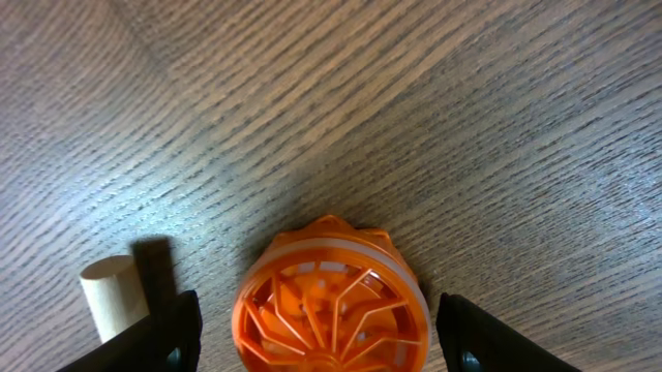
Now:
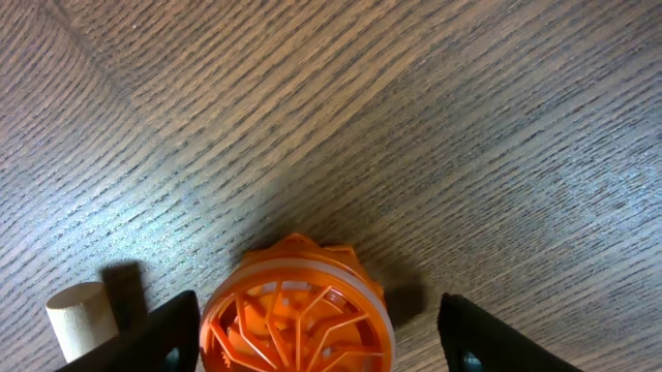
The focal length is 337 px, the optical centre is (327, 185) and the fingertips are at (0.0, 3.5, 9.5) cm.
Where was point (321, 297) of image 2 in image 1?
[359, 280]
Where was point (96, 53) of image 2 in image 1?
[135, 22]
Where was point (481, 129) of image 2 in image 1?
[532, 115]
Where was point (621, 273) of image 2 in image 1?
out of view
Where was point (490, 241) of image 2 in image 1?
[533, 233]
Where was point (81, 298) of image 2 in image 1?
[113, 270]
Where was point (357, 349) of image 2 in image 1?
[392, 336]
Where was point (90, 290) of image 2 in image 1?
[121, 263]
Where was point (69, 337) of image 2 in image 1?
[101, 307]
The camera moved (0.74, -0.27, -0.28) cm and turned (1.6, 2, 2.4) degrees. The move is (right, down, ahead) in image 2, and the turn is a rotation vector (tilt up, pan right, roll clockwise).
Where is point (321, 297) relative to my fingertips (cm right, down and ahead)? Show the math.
Same point in image 1: (359, 280)
Lens distortion: small
Without the rotation = (359, 280) rotated by (-1.6, -2, -2.4) degrees = (352, 289)
Parallax in x = 352 - 321 = 31 px
Pixels from centre = 352 - 327 = 25 px
Depth = (focal length × move right - pixels from centre × move ahead) / parallax = (337 × 0.74 - 25 × (-0.28)) / 31 = (249.38 - (-7)) / 31 = 256.38 / 31 = 8.3 cm
Right of the camera = (x - centre x) × depth / focal length = (321 - 327) × 8.3 / 337 = -0.1 cm
Down from the camera = (y - centre y) × depth / focal length = (297 - 185) × 8.3 / 337 = 2.8 cm
From the fingertips = (right, down, depth) - fingertips = (-0.1, 2.8, 8.3) - (0.0, 3.5, 9.5) = (-0.1, -0.7, -1.2) cm
Would closing now pinch that exact spot? maybe
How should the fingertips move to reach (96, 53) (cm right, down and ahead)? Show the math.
Same point in image 1: (135, 22)
Lens distortion: small
Without the rotation = (135, 22) rotated by (-1.6, -2, -2.4) degrees = (115, 39)
Parallax in x = 115 - 96 = 19 px
Pixels from centre = 115 - 327 = -212 px
Depth = (focal length × move right - pixels from centre × move ahead) / parallax = (337 × 0.74 - (-212) × (-0.28)) / 19 = (249.38 - 59.36) / 19 = 190.02 / 19 = 10.0 cm
Right of the camera ≈ -7.0 cm
Down from the camera ≈ -4.0 cm
From the fingertips = (right, down, depth) - fingertips = (-7.0, -4.0, 10.0) - (0.0, 3.5, 9.5) = (-7.0, -7.5, 0.5) cm
Would closing now pinch that exact spot? no
